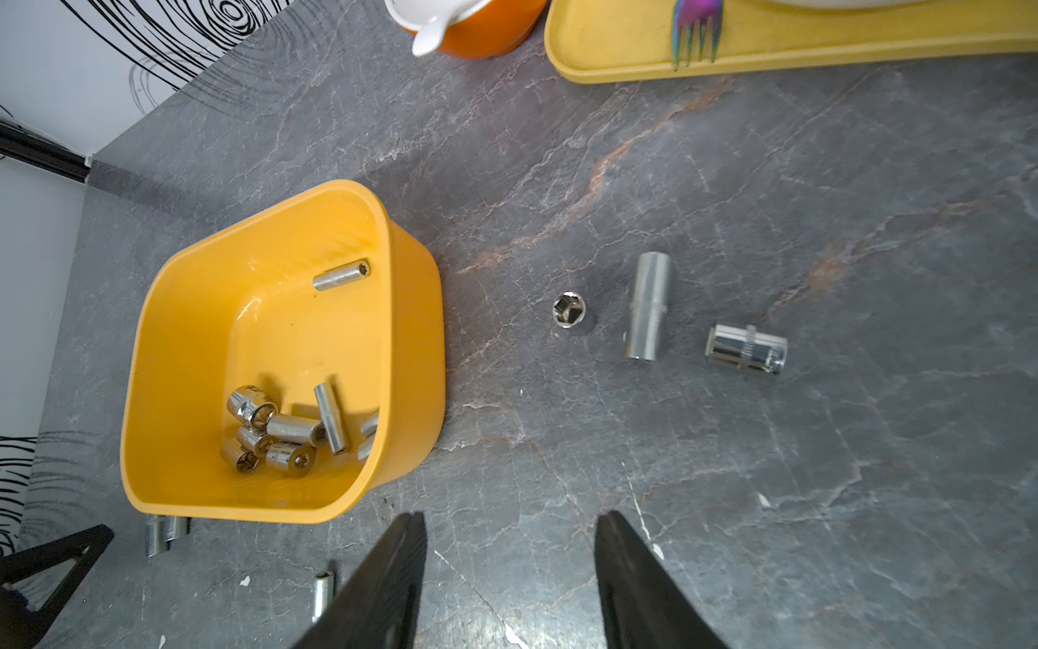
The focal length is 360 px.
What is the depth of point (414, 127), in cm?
27.5
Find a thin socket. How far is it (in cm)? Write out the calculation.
Location: (650, 289)
Opposite edges: (640, 359), (657, 252)
Apparent size = √((657 − 640)² + (359 − 252)²) = 108 px
Actual size ≈ 4.7 cm
Depth = focal length × actual size ÷ apparent size = 360 × 4.7 ÷ 108 = 15.7 cm
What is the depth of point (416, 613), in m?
0.087
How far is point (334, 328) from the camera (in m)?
0.269
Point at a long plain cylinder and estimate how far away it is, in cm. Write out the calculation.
Location: (330, 409)
Opposite edges: (323, 383), (340, 453)
Apparent size = √((340 − 323)² + (453 − 383)²) = 72 px
Actual size ≈ 4.7 cm
Depth = focal length × actual size ÷ apparent size = 360 × 4.7 ÷ 72 = 23.5 cm
